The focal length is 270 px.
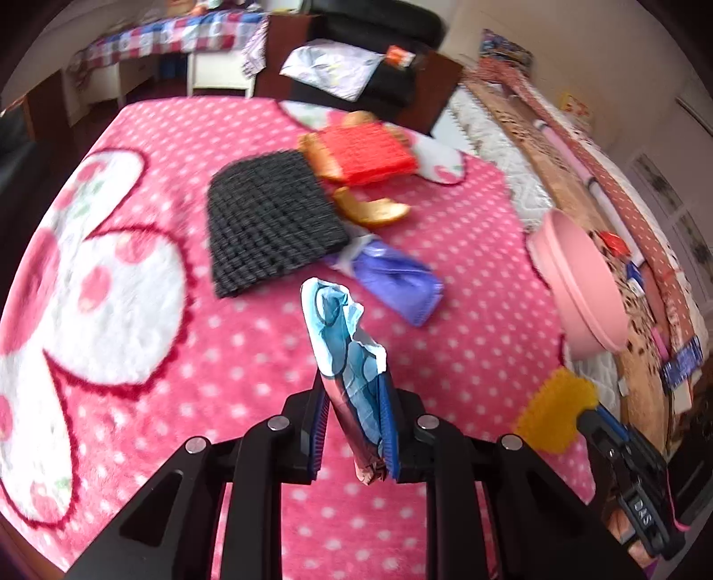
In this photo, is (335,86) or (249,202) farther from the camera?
(335,86)

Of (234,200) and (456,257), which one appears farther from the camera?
(456,257)

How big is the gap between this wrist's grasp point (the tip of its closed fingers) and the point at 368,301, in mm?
59

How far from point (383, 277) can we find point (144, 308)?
14.8 cm

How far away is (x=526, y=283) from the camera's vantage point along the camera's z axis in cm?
24.1

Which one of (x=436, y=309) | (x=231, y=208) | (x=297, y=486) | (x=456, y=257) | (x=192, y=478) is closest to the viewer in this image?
(x=192, y=478)

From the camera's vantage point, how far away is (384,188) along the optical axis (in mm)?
236

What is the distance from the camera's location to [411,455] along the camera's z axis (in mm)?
68

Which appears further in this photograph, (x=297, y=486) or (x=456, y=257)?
(x=456, y=257)

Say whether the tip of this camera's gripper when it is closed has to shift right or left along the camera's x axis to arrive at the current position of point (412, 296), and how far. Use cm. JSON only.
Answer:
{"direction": "right", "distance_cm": 3.7}

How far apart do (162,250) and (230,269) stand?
0.197 feet

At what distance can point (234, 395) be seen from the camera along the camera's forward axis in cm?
12.5

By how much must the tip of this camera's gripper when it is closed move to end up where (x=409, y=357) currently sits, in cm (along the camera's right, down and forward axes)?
(3.5, -0.1, 3.8)

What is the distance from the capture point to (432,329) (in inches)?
7.23

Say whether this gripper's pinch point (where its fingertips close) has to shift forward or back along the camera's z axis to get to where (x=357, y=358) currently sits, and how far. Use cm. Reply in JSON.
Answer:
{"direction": "back", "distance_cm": 2.5}

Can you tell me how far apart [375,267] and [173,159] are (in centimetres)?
20.2

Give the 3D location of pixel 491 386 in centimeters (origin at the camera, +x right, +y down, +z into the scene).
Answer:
(10.0, 6.1, 17.7)

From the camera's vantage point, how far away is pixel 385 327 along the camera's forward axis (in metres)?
0.172

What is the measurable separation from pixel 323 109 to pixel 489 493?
0.349 meters

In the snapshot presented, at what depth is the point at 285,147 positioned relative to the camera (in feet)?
0.726

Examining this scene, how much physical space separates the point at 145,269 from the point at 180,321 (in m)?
0.046

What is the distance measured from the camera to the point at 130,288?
5.01 inches

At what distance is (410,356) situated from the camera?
0.168m

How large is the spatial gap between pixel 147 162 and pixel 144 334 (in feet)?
0.542

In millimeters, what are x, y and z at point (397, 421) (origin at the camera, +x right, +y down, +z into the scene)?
(13, 37, 80)

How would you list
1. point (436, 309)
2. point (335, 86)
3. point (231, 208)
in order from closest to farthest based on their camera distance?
point (231, 208), point (436, 309), point (335, 86)

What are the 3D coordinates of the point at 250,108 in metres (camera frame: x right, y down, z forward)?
(-0.113, -0.211, 0.228)
